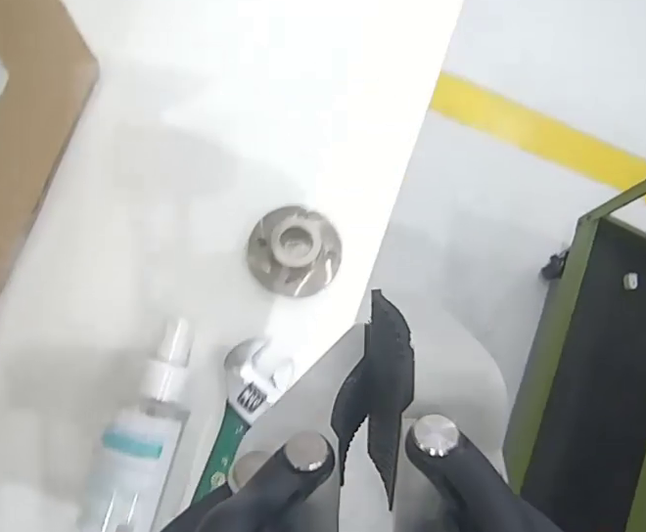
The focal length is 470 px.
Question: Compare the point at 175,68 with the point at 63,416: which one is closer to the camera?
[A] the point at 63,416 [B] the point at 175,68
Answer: A

